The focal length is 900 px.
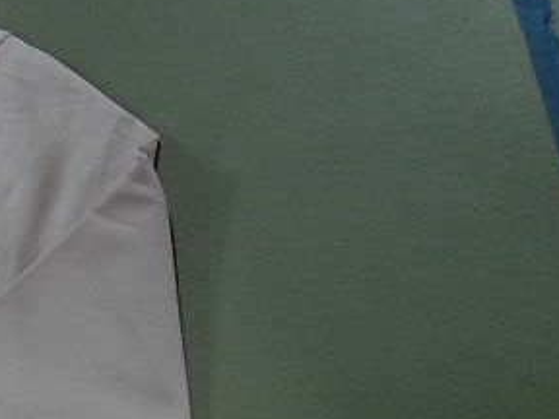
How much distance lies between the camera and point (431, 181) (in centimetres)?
29.3

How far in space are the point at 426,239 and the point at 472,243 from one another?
14 mm

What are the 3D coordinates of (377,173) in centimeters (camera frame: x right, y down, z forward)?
(3.1, -1.2, 29.7)

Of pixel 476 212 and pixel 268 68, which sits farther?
pixel 268 68

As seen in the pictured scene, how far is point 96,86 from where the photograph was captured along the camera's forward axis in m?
0.322

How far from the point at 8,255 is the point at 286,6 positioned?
0.132 m

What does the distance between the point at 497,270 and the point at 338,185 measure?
5.5 centimetres

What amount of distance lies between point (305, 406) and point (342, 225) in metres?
0.059

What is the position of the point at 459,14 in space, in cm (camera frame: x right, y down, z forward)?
(5.7, -6.3, 30.1)

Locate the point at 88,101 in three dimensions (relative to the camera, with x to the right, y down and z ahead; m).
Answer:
(-0.069, -0.039, 0.319)

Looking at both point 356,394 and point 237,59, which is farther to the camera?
point 237,59

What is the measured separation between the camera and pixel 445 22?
11.86 inches

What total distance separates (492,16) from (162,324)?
146 millimetres

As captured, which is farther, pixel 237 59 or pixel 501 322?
pixel 237 59

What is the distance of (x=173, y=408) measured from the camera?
0.293m

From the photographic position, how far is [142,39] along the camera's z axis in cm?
32.1

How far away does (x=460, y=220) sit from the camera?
28.9cm

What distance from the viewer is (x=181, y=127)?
31.2cm

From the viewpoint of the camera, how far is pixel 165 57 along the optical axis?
31.8 centimetres

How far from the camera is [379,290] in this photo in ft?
0.952

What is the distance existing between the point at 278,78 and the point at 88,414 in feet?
0.429
